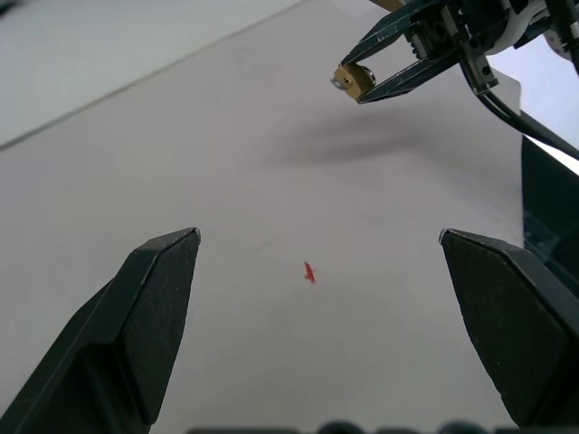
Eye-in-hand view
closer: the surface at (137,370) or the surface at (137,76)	The surface at (137,370).
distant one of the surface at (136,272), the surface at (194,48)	The surface at (194,48).
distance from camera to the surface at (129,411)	65 millimeters.
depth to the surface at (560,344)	60 millimeters.
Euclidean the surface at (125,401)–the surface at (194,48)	387 millimeters.
